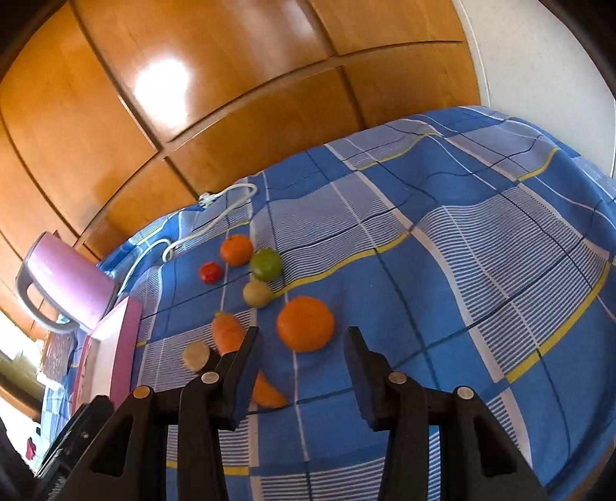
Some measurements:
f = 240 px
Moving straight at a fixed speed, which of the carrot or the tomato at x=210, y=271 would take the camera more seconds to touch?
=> the tomato
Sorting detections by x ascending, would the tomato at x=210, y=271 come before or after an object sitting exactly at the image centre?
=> before
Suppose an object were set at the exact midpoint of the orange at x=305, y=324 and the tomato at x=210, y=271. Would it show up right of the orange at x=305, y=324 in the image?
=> no
